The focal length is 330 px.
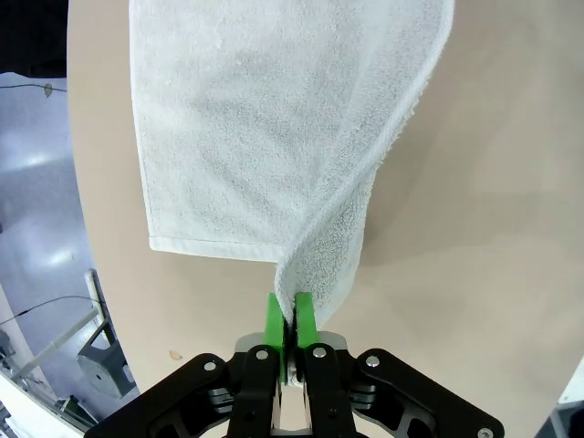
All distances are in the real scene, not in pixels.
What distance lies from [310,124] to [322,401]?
0.206 meters

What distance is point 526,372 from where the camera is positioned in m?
0.268

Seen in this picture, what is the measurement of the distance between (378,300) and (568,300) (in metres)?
0.198

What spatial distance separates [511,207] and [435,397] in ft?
0.683

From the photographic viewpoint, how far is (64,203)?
1.493 metres

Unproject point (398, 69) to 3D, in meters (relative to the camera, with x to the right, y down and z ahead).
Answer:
(0.050, -0.073, 0.138)

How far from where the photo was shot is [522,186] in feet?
0.711

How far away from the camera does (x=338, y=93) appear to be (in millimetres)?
231

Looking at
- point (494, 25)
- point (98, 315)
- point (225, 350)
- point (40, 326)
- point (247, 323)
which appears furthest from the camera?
point (40, 326)

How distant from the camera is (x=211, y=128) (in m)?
0.265

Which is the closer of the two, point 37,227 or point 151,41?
point 151,41

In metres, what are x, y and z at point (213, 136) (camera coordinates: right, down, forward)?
(-0.065, -0.074, 0.267)

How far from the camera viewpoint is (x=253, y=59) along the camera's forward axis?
0.778ft

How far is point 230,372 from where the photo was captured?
0.100 m

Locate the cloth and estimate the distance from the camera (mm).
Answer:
(265, 138), 257 mm

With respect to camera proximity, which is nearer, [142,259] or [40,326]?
[142,259]

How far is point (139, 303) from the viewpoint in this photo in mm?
363

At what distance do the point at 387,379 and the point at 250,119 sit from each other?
0.219 m
